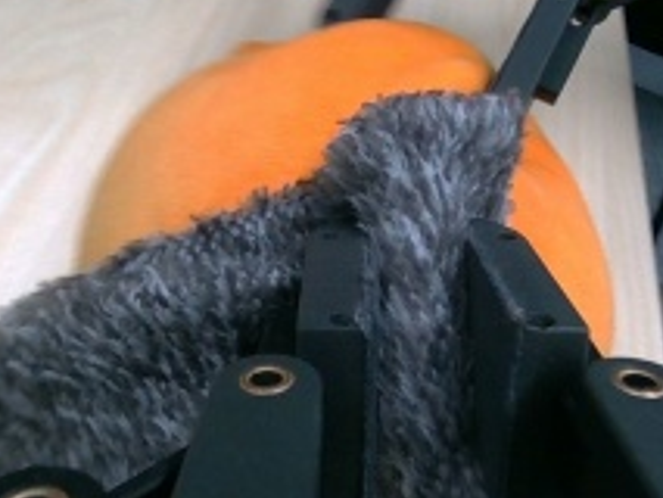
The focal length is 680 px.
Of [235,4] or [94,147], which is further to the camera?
[235,4]

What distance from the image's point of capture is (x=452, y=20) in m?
0.333

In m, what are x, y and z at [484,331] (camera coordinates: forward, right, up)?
(0.086, 0.020, -0.010)

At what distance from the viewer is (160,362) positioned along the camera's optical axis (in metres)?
0.095

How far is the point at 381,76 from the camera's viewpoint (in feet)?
0.448

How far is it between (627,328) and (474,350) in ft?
0.552

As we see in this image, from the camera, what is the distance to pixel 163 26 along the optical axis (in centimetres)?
28.8

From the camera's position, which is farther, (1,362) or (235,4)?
(235,4)

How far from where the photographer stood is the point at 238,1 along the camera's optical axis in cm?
30.8

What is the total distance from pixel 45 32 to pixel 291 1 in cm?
11.1

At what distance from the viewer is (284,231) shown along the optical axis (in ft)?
0.338

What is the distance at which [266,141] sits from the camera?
12.8 centimetres

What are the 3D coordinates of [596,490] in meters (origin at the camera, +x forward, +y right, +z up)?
(0.066, 0.026, -0.024)

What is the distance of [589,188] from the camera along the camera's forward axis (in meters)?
0.275

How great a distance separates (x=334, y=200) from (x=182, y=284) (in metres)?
0.027

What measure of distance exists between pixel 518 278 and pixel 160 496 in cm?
4.8

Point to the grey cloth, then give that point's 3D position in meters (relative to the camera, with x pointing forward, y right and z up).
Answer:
(163, 334), at (0.095, -0.023, -0.012)

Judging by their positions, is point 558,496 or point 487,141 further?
point 487,141
